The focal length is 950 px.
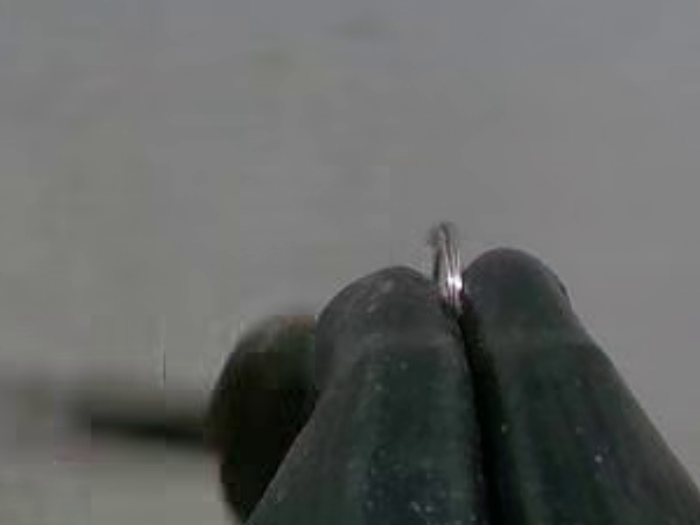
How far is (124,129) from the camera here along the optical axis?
2.669 feet

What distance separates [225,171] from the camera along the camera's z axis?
0.813m

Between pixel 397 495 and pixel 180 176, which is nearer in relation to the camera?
pixel 397 495

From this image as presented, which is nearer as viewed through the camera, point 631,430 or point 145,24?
point 631,430

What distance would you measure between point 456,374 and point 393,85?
27.99 inches

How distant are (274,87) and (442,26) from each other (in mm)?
145

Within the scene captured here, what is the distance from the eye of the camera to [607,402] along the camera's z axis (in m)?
0.068

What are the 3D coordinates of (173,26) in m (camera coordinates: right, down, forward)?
(-0.142, -0.190, 0.776)

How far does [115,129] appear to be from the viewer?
815 mm

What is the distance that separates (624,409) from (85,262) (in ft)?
2.767

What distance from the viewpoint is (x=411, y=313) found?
0.080 m

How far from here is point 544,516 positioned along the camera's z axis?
60 millimetres

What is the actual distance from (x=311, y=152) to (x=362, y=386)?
0.734 m

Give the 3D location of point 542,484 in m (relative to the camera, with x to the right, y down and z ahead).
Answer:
(0.013, 0.015, 0.062)

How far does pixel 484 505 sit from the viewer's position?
6.3cm

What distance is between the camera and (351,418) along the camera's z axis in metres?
0.066
